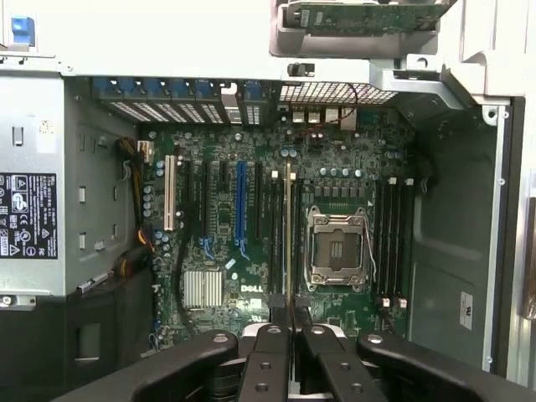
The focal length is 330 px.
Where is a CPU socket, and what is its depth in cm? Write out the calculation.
Location: (336, 260)
Endpoints: (335, 284), (336, 215)
Span in pixels = √((336 - 335)² + (284 - 215)²) = 69 px
Physical span ≈ 8.3 cm
Depth = focal length · physical span / span in pixels = 330 · 8.3 / 69 = 39.7 cm
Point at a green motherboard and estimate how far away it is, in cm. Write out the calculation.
Location: (231, 197)
Endpoints: (155, 235), (411, 218)
Span in pixels = √((411 - 155)² + (235 - 218)²) = 257 px
Physical span ≈ 30.5 cm
Depth = focal length · physical span / span in pixels = 330 · 30.5 / 257 = 39.2 cm
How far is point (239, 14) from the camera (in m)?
0.40
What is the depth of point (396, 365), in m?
0.09
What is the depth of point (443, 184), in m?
0.34
